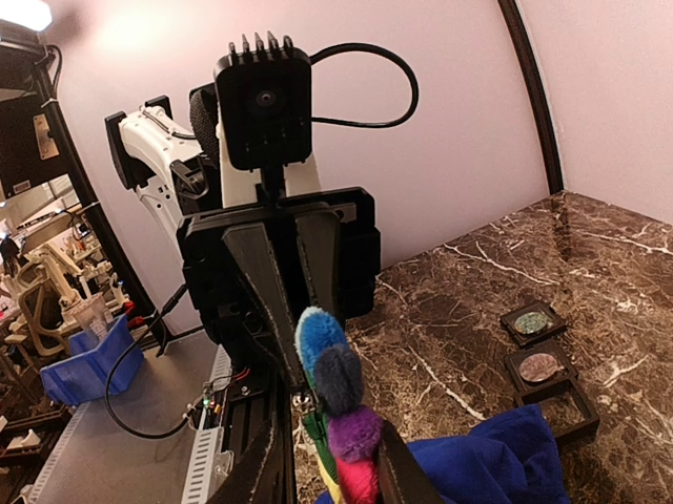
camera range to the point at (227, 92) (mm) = 120
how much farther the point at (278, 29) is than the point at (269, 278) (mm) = 454
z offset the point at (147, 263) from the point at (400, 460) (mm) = 651
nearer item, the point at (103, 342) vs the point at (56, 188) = point at (103, 342)
